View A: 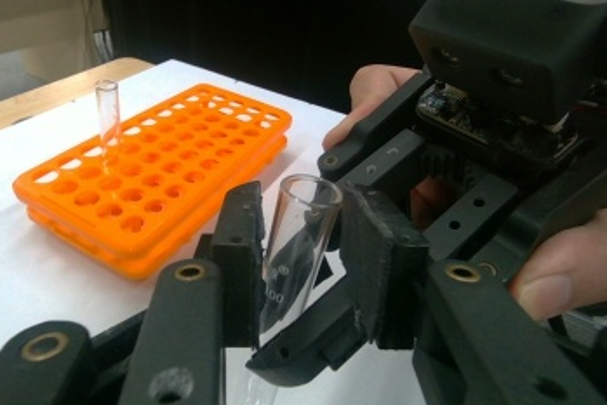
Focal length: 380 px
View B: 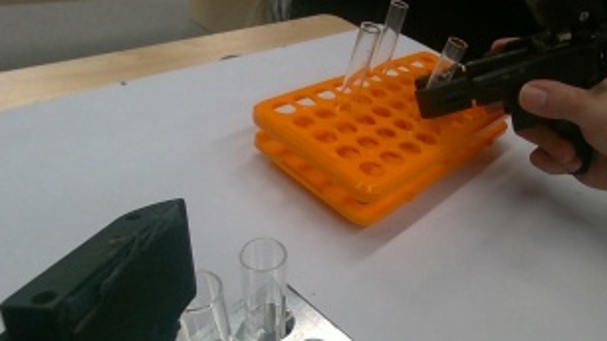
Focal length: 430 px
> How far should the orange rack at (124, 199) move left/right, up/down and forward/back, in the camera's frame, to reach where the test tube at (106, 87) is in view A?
0.2 inches left, 3.0 inches up, 0.8 inches back
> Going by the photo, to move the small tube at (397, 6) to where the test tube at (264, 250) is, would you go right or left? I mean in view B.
Left
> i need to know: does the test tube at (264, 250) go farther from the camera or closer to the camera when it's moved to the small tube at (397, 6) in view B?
Farther
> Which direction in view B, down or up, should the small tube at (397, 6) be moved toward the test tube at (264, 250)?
Down
